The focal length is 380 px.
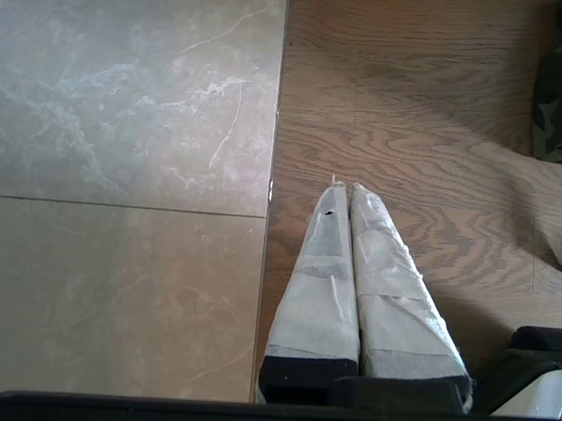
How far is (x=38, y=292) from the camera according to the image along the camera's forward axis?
24.93 inches

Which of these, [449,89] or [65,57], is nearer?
[449,89]

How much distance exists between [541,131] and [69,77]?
772 millimetres

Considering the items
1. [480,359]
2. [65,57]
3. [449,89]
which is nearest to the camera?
[480,359]

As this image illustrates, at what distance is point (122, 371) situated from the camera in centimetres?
60.2

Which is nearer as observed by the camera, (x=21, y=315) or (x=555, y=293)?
(x=555, y=293)

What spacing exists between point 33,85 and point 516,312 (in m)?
0.865

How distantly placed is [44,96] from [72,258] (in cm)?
27.4

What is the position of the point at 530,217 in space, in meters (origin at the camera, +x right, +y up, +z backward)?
(0.399, -0.011, -0.586)

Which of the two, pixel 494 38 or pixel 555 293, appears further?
pixel 494 38

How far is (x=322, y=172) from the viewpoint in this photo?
2.031 feet

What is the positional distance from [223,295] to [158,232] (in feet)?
0.469

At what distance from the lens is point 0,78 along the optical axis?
68.0 cm

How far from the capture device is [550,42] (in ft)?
2.017

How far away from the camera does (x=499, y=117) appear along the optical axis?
0.608m

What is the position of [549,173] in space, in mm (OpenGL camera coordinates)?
(435, 61, -591)

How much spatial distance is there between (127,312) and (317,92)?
0.463 metres

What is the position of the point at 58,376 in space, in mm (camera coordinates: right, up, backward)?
(-342, -256, -615)

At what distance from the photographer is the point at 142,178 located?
2.088ft

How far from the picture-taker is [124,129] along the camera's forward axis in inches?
25.57

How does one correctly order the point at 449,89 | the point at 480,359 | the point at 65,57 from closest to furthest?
1. the point at 480,359
2. the point at 449,89
3. the point at 65,57

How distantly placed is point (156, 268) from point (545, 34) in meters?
0.749

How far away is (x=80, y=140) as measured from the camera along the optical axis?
0.653 metres
